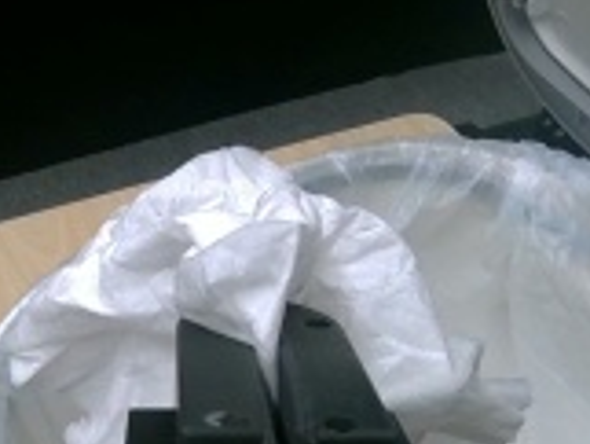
I want to know how far the spot at (441, 431) is from the camera.
1: 6 cm
2: 12 cm
=> 2
I want to know how far the crumpled white tissue located at (258, 280) is from the camera.
1: 10 cm
2: 16 cm
=> 1
I want to know how far the spot at (56, 177) is from the camera.
1: 145 cm
2: 680 cm
3: 1472 cm
4: 315 cm
=> 1
I want to know how far the spot at (580, 196) is from the camera.
1: 26 cm
2: 15 cm
=> 1
I want to know how far the spot at (503, 423) is from the camera.
1: 6 cm
2: 13 cm
3: 9 cm
4: 4 cm
=> 2
